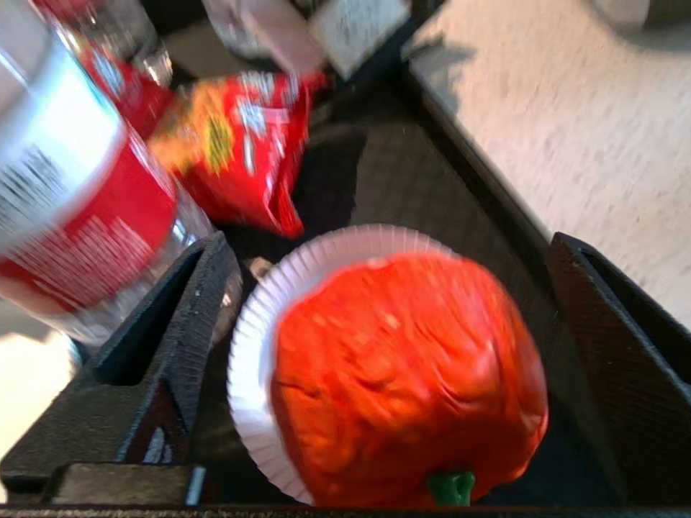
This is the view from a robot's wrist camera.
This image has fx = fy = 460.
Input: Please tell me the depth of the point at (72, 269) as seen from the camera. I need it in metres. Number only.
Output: 0.137
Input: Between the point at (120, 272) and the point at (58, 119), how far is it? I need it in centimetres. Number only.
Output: 5.0
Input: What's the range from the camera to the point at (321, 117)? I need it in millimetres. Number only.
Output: 267
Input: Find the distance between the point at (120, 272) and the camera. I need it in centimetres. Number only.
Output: 14.8
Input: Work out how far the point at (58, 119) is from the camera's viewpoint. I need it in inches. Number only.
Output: 4.6
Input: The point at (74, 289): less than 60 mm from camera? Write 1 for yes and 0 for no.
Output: 0
